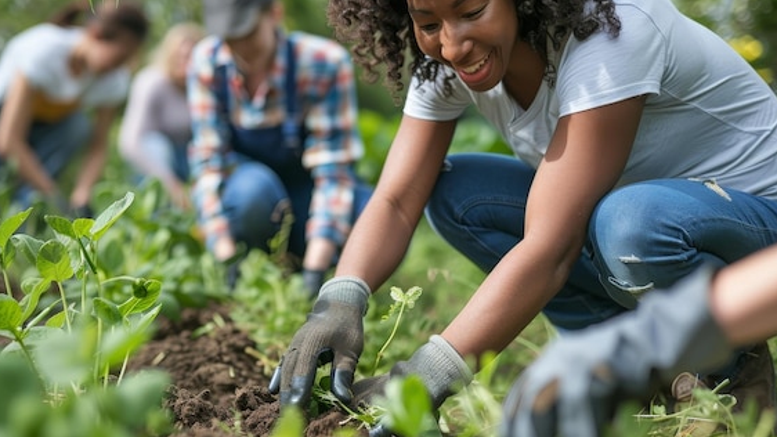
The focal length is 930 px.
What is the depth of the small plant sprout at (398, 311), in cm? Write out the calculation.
Opposite edges: (422, 287), (371, 375)
True span ≈ 16.2 cm
Span in pixels = √((422 − 371)² + (375 − 287)²) = 102 px
Distance from the camera = focal length × true span / span in pixels = 930 × 16.2 / 102 = 147.7 cm
